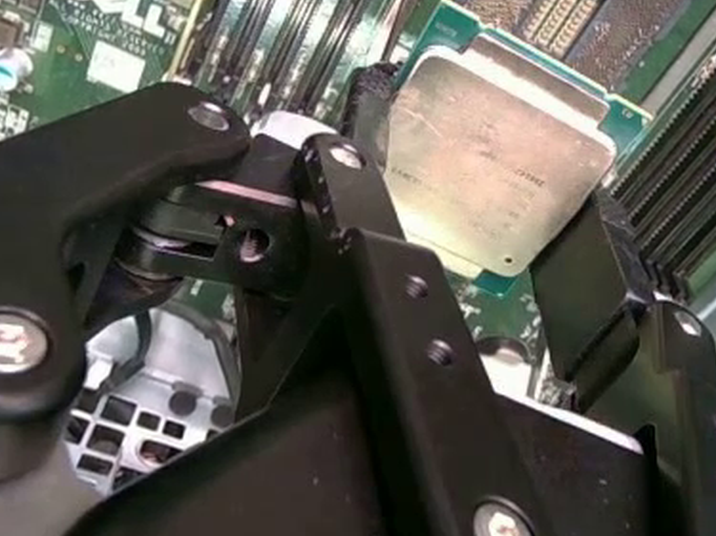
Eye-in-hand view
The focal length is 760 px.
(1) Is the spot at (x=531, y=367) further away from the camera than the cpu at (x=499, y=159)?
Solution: yes
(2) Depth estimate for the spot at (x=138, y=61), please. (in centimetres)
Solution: Looks like 20.0 centimetres.
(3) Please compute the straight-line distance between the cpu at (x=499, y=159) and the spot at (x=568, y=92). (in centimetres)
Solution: About 1.8 centimetres.
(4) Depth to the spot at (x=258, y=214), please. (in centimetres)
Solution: Maybe 10.9 centimetres.
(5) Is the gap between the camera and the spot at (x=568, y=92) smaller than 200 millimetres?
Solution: yes
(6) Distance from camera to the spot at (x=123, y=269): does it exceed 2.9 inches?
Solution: yes
